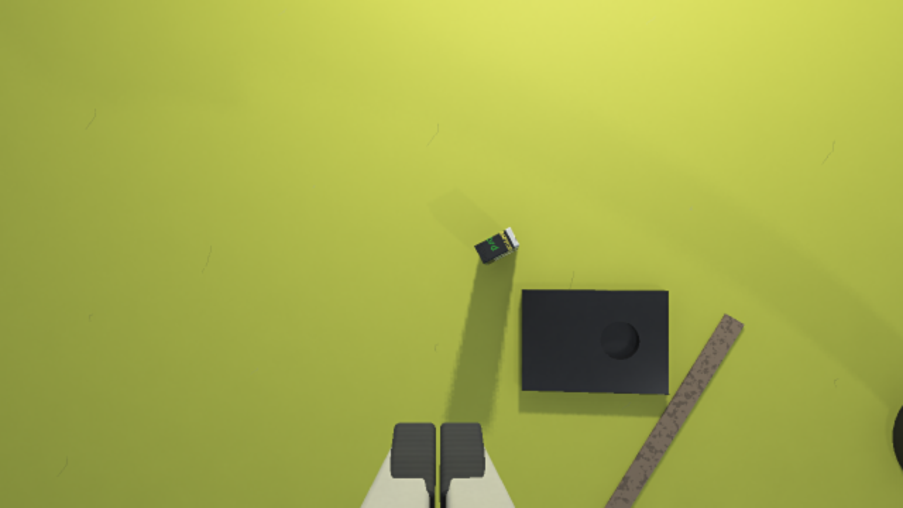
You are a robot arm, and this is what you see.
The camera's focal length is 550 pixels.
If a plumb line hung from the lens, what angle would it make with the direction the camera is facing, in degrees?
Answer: 6°.
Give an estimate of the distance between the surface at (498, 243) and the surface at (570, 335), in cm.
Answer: 11.3 cm.
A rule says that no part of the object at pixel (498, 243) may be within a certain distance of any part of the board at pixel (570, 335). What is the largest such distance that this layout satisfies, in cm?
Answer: 3.0 cm.
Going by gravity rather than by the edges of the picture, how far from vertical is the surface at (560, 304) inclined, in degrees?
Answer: 90°.
